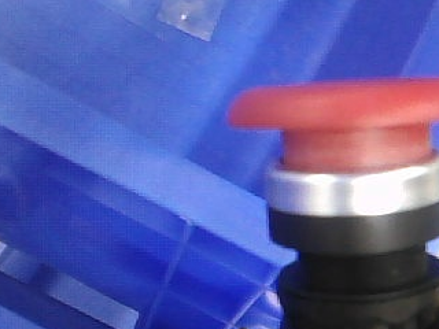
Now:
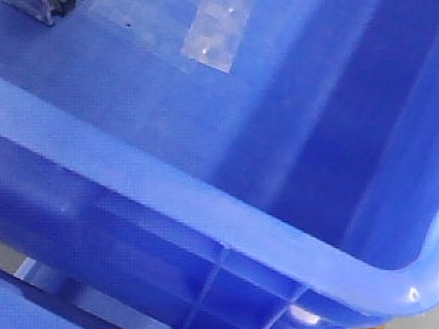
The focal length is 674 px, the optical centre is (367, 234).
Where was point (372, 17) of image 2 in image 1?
out of view
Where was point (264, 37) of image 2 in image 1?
[248, 5]
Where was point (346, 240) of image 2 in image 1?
hidden
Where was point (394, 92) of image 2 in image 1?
[386, 68]
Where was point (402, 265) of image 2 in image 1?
hidden
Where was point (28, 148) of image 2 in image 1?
out of view
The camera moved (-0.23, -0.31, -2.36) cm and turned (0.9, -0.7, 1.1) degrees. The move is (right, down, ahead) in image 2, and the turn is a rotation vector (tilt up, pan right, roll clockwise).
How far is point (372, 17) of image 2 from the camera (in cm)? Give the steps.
Match in image 1: out of view, so can't triangulate
Depth by eye ≈ 45.5 cm
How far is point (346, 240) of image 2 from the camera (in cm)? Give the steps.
Match in image 1: hidden, so can't triangulate
Depth by eye ≈ 38.2 cm
